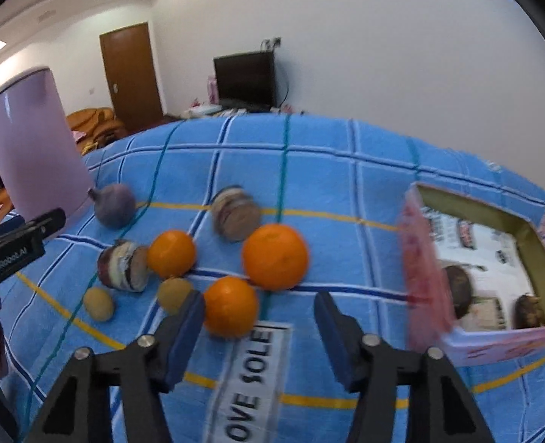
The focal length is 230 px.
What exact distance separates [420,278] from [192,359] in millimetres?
156

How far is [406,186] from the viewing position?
8.85 inches

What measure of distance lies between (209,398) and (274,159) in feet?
0.75

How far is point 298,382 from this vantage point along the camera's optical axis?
105 mm

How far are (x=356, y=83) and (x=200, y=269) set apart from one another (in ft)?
4.53

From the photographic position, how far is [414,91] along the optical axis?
2.893 feet

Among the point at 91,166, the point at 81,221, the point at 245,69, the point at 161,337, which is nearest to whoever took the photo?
the point at 161,337

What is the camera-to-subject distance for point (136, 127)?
349.6cm

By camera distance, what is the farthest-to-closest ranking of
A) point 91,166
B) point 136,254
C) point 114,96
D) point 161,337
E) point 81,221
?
point 114,96
point 91,166
point 81,221
point 136,254
point 161,337

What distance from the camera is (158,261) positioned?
15.3cm

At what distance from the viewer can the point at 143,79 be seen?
3.12 meters

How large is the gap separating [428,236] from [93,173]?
0.46 m

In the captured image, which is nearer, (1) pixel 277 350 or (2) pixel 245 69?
(1) pixel 277 350

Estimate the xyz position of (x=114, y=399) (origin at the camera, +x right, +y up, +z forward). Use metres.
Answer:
(-0.096, -0.108, 0.085)

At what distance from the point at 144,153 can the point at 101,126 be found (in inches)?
133.71

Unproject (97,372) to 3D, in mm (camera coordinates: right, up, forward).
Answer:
(-59, -51, 49)

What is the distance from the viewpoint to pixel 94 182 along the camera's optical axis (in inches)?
11.93

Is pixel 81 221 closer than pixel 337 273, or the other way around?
pixel 337 273

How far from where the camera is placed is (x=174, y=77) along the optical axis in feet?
9.25

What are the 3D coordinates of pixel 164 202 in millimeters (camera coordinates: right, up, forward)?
(-122, 24, 245)

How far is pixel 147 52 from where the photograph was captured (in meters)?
2.88

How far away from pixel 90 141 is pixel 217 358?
3.44 meters

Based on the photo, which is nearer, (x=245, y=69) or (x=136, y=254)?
(x=136, y=254)
